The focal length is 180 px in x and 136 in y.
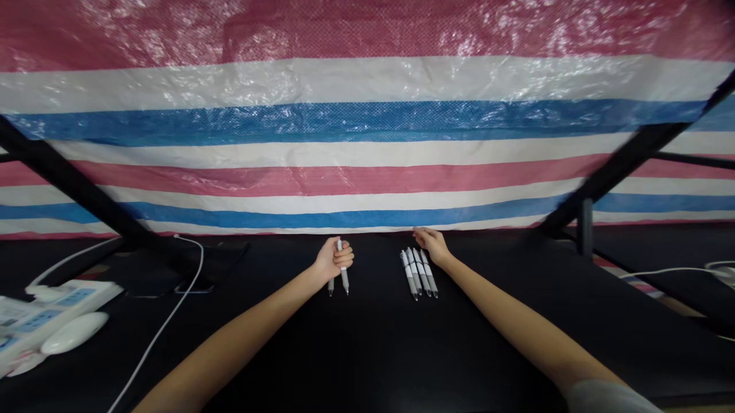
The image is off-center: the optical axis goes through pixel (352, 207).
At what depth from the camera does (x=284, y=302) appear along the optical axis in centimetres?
28.7

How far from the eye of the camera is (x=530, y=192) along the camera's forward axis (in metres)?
0.421

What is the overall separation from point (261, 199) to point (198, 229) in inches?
10.61

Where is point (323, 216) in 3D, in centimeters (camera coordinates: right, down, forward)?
(-6.5, 2.6, 40.5)

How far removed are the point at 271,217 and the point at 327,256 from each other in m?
0.172

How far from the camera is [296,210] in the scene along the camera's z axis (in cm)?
38.4

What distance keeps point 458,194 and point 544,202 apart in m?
0.280

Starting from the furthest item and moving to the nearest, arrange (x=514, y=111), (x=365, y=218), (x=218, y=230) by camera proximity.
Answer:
(x=218, y=230) → (x=365, y=218) → (x=514, y=111)

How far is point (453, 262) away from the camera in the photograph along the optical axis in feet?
1.217

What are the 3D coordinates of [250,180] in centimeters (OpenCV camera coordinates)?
(-19.4, -6.7, 34.3)

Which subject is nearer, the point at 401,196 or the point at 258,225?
the point at 401,196

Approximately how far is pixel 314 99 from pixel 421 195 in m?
0.289

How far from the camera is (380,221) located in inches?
17.23

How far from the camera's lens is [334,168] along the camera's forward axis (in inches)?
13.27

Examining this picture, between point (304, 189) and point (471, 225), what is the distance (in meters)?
0.440

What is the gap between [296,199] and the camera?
1.209 feet

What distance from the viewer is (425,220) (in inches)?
17.38

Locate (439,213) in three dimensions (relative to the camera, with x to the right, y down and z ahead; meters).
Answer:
(0.203, 0.020, 0.425)

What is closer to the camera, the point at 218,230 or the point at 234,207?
the point at 234,207

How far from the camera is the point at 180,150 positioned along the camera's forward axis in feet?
1.067

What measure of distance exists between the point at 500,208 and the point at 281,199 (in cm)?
51.2

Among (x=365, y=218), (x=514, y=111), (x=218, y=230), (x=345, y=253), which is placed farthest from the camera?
(x=218, y=230)

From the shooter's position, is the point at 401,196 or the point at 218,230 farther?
the point at 218,230
